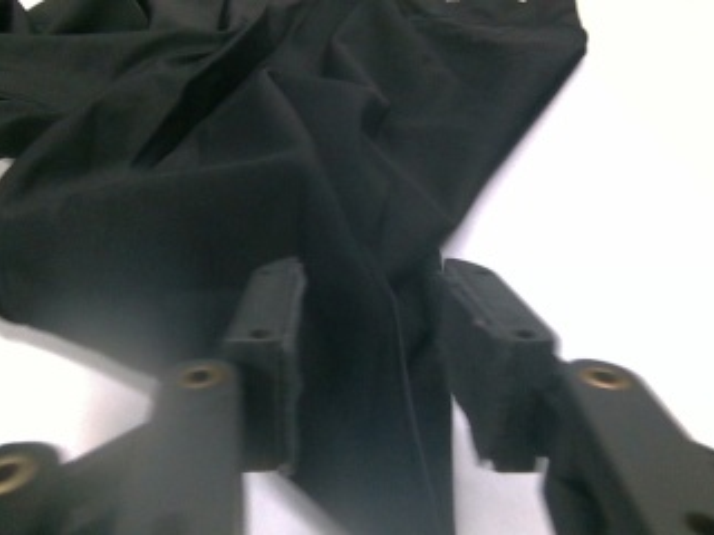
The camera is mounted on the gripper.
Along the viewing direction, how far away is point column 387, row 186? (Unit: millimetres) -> Point column 387, row 186 sits about 181 millimetres away.
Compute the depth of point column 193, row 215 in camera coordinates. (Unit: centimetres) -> Around 14.1 centimetres.
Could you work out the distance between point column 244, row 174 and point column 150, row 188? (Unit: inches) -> My estimate is 1.1 inches.
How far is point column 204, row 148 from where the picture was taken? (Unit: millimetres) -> That's 193 millimetres.
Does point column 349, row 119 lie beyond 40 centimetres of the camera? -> no
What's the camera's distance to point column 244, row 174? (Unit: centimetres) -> It's 14.4 centimetres away.
